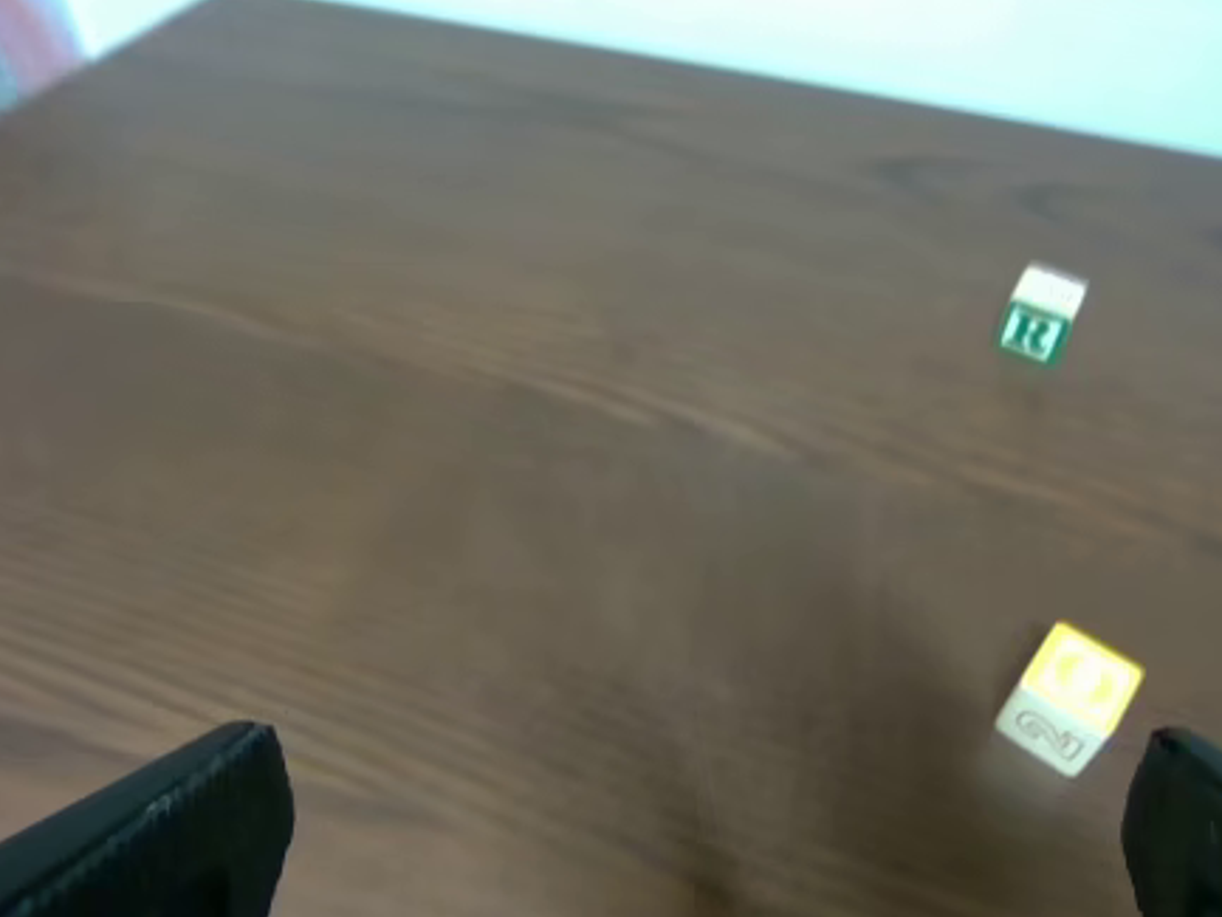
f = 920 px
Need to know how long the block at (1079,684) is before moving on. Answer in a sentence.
Tip to tip, the block at (1079,684) measures about 41 millimeters.
